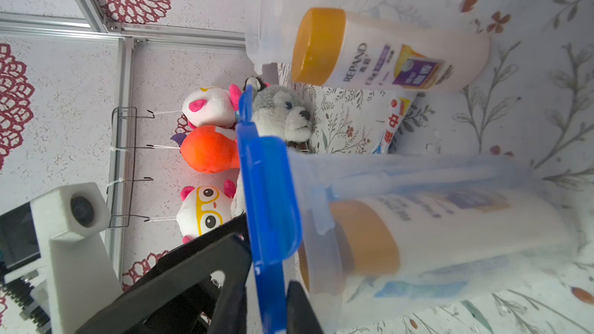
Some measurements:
1. Looking at this photo, what's the depth of the filled jar at (440, 229)?
A: 0.107 m
B: 0.176 m
A
2. In the gripper frame, how far must I translate up or down so I'm aligned with the filled jar at (440, 229)?
0.013 m up
3. Which side would I find the filled jar at (440, 229) on relative to my fingers, left or right?
A: left
B: right
B
